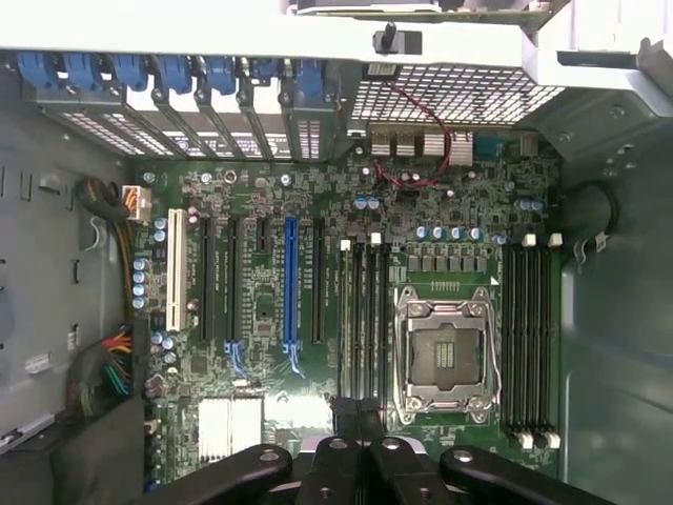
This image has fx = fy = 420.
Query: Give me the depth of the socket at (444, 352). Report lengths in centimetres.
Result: 31.4 centimetres.
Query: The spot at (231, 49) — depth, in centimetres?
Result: 16.1 centimetres.
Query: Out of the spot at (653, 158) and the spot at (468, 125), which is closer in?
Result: The spot at (653, 158).
